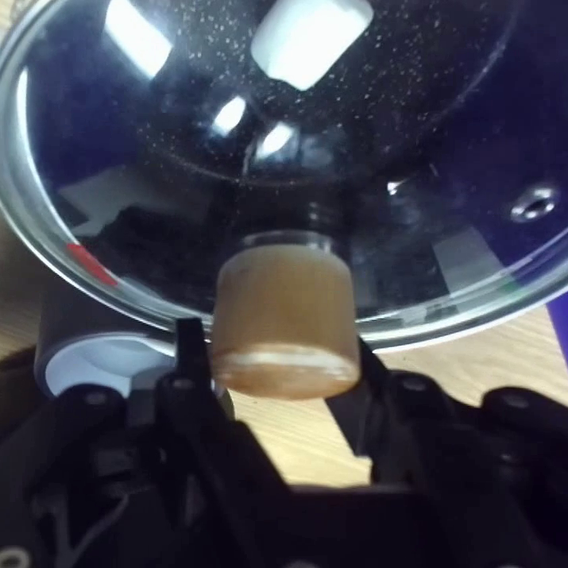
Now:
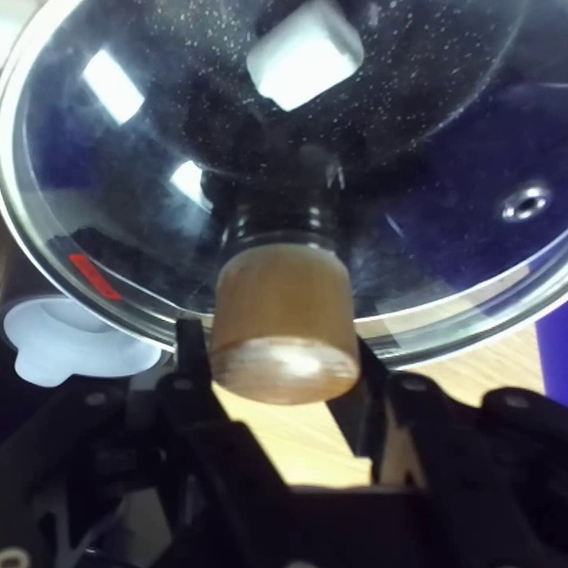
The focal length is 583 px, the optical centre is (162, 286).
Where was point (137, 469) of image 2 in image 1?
on the gripper
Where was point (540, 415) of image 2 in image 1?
on the gripper
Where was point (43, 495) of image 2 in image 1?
on the gripper
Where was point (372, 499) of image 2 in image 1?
on the gripper
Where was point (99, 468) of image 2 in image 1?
on the gripper
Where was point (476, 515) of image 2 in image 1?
on the gripper
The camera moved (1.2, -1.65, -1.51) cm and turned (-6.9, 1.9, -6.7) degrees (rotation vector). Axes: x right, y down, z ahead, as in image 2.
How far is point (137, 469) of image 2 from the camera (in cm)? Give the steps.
Match in image 1: it moves with the camera, so can't triangulate
Estimated depth ≈ 11.9 cm
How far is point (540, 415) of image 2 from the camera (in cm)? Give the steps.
Match in image 1: it moves with the camera, so can't triangulate
Estimated depth ≈ 11.4 cm
